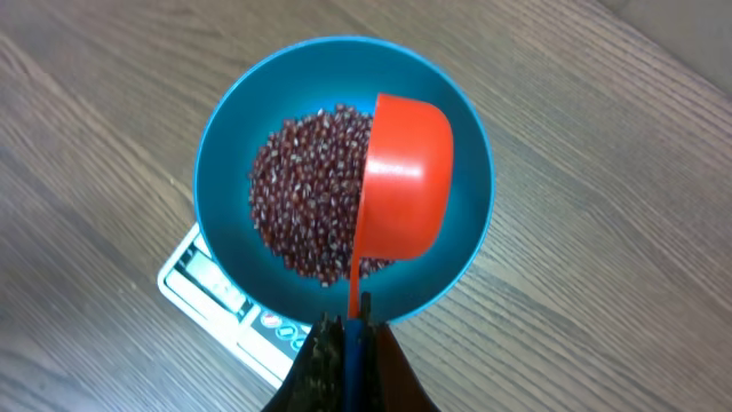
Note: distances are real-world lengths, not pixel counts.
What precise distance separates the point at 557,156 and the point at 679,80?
13.9 centimetres

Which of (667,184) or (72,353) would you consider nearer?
(72,353)

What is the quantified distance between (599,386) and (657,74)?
0.276 metres

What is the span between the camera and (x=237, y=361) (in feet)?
0.941

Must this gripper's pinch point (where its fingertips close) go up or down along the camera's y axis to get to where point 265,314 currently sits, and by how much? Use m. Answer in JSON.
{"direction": "down", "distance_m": 0.047}

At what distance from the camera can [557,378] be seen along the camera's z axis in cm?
29.0

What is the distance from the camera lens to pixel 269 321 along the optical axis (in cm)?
27.4

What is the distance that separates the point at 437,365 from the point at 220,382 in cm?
16.9

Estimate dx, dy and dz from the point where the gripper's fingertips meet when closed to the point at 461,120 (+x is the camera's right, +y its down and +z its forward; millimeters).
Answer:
(59, -85, 125)

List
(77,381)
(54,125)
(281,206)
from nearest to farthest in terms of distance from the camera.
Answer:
(281,206) < (77,381) < (54,125)

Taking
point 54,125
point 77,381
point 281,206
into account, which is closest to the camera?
point 281,206

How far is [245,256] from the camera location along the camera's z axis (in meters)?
0.227

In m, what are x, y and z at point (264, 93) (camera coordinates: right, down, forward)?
(-0.062, -0.070, 0.232)

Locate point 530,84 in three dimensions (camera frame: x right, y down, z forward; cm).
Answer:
(14.9, -10.7, 32.8)

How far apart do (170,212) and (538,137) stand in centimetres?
31.7

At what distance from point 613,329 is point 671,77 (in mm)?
232

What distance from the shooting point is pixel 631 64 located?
13.12 inches

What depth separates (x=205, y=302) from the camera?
277 mm

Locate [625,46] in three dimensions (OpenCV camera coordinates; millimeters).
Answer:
(240, -145, 336)

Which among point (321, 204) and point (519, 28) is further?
point (519, 28)

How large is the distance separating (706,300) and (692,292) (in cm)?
1.2

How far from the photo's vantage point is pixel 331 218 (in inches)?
9.93

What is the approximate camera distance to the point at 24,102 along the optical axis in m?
0.314

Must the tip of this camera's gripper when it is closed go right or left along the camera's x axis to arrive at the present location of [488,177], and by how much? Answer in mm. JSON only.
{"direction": "right", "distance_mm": 70}

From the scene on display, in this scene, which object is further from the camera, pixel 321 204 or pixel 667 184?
pixel 667 184

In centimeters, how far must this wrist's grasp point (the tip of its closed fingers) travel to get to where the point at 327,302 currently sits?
14.4

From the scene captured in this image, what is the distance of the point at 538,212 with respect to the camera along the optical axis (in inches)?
12.22
